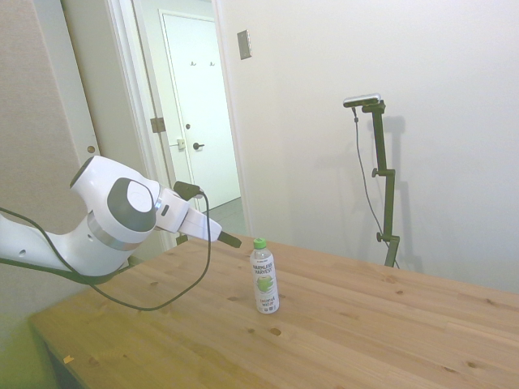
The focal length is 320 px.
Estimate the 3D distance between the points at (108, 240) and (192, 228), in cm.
14.6
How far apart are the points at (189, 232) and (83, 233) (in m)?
0.171
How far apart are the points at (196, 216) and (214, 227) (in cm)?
4.1
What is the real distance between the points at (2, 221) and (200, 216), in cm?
30.1
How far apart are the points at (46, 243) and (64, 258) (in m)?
0.037
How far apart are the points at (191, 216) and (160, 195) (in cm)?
7.2
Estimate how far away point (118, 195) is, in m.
0.527
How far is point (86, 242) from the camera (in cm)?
50.1
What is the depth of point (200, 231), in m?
0.596
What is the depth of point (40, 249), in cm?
53.0
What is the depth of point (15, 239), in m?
0.501
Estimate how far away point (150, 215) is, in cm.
59.3
